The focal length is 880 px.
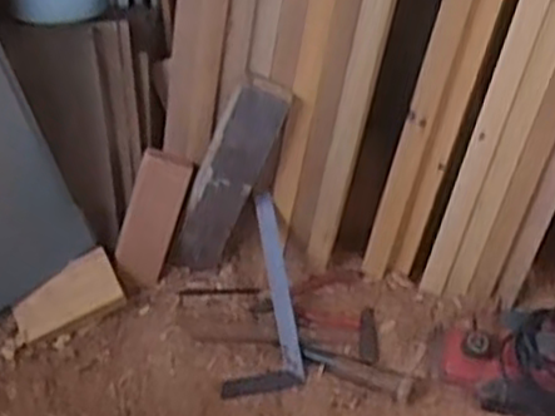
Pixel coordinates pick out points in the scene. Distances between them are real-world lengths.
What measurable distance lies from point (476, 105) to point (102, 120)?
1.859 feet

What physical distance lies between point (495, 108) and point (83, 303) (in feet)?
2.26

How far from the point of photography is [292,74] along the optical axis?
1.24 m

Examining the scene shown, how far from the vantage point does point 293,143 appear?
1330mm

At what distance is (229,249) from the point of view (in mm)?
1413

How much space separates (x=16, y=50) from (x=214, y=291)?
489 millimetres

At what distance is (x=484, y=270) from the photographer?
1.43 metres

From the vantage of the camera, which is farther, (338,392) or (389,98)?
(389,98)

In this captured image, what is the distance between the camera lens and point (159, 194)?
135.9cm

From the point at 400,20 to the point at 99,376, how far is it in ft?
2.41

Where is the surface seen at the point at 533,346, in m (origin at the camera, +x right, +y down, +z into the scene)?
(0.359, 0.194, 1.270)

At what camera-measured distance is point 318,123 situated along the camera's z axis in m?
1.32

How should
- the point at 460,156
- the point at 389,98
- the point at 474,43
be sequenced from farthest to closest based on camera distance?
1. the point at 389,98
2. the point at 460,156
3. the point at 474,43

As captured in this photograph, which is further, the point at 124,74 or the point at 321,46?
the point at 124,74

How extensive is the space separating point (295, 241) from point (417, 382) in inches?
11.27

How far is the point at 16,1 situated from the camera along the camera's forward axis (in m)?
1.40

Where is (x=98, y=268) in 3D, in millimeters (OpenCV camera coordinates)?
(-283, 96, 1388)

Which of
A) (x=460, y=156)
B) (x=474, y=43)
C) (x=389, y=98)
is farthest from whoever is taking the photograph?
(x=389, y=98)

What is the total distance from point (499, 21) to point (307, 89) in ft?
0.95

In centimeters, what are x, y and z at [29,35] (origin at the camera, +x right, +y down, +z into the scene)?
(-37.9, -26.3, 132.5)

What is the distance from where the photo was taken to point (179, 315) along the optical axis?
1.40 m

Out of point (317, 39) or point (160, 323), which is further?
point (160, 323)

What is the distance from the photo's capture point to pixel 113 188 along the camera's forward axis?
4.572ft
